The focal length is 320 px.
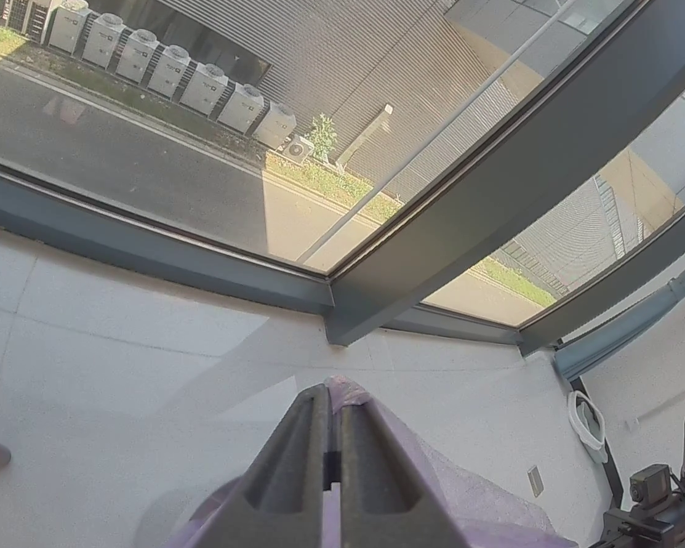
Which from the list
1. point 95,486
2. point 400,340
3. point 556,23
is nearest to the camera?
point 95,486

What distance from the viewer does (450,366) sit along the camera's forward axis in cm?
111.0

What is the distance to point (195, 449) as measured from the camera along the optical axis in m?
0.45

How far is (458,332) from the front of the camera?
3.990 ft

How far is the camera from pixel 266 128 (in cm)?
48.0

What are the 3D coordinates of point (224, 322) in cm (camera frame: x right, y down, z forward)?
(-23.1, 10.0, 60.8)

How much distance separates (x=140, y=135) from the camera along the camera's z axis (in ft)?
1.46

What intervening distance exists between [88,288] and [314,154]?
459 millimetres

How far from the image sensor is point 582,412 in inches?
72.53

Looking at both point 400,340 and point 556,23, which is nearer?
point 556,23

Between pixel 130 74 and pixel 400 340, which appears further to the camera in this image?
pixel 400 340

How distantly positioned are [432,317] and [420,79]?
2.654ft

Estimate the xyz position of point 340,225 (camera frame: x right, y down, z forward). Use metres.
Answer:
(-0.005, -0.107, 0.695)

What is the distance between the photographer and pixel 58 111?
38.8cm

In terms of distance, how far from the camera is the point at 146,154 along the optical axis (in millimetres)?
470

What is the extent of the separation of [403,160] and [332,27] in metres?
0.28

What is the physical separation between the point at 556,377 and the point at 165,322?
2.43 m

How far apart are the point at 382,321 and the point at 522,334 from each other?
139.7cm

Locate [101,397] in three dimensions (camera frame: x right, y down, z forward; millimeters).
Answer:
(-346, 193, 387)

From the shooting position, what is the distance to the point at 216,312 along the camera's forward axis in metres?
0.61

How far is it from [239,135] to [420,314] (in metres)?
0.80

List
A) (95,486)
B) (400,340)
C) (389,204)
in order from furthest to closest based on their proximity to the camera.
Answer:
(400,340)
(389,204)
(95,486)
